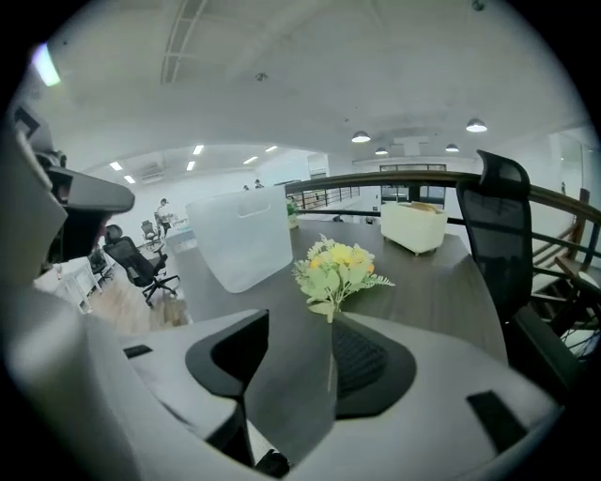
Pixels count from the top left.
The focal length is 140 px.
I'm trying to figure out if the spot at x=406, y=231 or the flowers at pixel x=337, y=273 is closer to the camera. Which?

The flowers at pixel x=337, y=273

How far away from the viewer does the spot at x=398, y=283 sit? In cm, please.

Around 27.1 cm

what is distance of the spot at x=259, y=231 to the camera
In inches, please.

Around 12.8 in

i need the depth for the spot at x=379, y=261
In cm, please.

Around 36.2 cm

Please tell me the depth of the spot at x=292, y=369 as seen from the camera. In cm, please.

Around 15.5 cm

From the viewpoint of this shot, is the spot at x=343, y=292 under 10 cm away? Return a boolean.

False

